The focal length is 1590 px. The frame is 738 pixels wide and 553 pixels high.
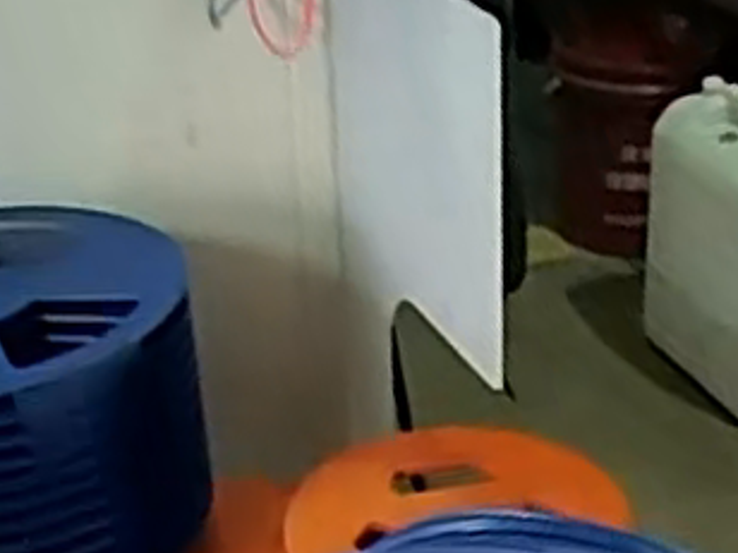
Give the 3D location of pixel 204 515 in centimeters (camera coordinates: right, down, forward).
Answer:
(-12.4, 18.2, 120.4)

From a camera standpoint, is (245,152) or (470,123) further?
(245,152)

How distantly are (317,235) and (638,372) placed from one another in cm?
82.2

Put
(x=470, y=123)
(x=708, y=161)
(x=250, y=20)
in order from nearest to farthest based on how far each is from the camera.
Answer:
(x=470, y=123)
(x=250, y=20)
(x=708, y=161)

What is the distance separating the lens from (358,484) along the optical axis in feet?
4.083

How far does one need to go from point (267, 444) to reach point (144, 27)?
53.8 cm

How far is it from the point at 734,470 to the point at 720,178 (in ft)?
1.228

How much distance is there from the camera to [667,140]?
2201 mm

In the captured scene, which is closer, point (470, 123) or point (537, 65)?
point (470, 123)

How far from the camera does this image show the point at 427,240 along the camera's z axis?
1263 millimetres

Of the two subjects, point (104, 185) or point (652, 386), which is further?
point (652, 386)

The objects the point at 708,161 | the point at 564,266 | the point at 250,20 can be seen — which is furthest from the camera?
the point at 564,266

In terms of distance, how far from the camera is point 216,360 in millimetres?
1589

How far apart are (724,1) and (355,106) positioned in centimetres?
120.5

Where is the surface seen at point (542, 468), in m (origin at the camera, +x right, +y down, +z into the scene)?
(0.144, 0.159, 1.321)

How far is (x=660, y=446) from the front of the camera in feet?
6.619

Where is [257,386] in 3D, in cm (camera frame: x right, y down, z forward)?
(-11.4, 11.3, 163.4)

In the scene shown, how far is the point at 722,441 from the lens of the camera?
6.790ft

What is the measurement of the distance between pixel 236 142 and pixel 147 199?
0.339 feet

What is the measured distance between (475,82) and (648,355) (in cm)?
115.0

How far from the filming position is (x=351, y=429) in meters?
1.689

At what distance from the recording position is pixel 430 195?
1.244m

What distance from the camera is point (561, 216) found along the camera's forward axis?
8.410 ft
